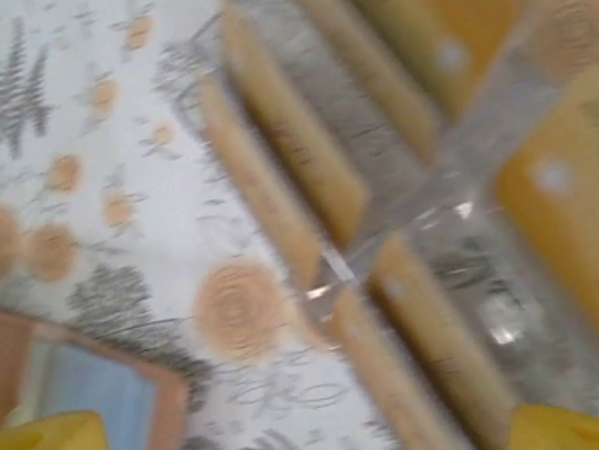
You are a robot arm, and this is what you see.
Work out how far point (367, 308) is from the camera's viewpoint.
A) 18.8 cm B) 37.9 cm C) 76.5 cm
A) 18.8 cm

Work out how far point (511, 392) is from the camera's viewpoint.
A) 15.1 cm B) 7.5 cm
A) 15.1 cm

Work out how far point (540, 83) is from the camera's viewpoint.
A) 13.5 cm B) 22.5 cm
B) 22.5 cm

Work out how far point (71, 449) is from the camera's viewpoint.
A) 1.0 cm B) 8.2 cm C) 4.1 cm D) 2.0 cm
B) 8.2 cm

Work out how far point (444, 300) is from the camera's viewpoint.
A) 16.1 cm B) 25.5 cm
A) 16.1 cm

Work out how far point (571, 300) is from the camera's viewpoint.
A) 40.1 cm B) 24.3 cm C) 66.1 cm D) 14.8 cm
D) 14.8 cm

